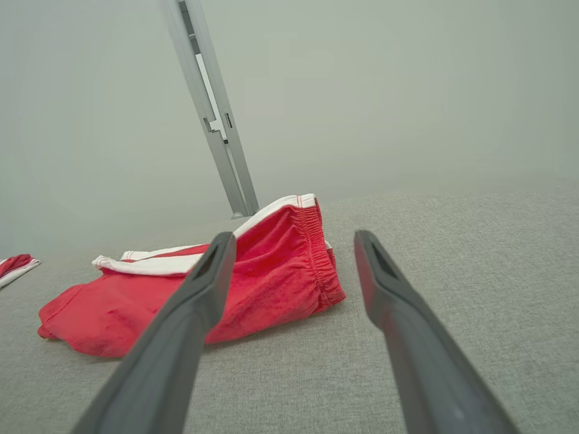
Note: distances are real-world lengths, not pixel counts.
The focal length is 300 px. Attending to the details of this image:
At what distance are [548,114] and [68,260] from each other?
1.037 metres

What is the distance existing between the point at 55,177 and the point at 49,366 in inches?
27.77

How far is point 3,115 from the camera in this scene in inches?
28.26

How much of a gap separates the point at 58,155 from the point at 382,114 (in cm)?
83.0

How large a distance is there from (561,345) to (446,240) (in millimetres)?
136

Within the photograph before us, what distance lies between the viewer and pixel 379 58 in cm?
63.9

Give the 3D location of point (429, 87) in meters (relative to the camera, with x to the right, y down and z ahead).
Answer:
(0.312, -0.288, 0.662)

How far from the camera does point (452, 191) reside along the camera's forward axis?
421mm

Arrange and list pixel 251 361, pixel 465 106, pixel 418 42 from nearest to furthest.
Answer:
pixel 251 361 → pixel 418 42 → pixel 465 106

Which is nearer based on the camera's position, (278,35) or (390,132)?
(278,35)

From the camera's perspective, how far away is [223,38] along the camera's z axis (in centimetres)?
63.5

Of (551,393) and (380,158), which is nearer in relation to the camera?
(551,393)

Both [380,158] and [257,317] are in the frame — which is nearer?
[257,317]

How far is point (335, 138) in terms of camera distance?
72.1cm

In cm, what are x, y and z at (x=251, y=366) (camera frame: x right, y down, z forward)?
(-3.0, 11.8, 23.4)

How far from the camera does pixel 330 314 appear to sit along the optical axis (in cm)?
26.2

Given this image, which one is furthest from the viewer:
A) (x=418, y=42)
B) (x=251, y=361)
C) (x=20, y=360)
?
(x=418, y=42)

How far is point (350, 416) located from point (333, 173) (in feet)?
2.043

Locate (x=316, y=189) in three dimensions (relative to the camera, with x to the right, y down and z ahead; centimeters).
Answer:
(7.1, -7.2, 78.1)

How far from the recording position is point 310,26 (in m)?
0.617

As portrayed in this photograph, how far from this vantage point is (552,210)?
33.4 cm

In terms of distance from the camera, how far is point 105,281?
347mm

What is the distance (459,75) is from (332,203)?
0.457 meters
